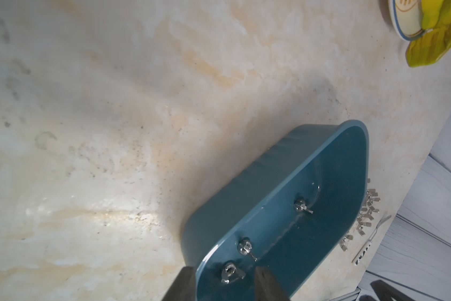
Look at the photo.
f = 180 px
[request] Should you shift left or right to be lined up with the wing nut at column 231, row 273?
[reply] right
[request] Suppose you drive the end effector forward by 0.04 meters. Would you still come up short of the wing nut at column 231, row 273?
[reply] yes
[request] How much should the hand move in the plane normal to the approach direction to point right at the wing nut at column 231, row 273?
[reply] 0.017 meters to the right, 0.140 meters down
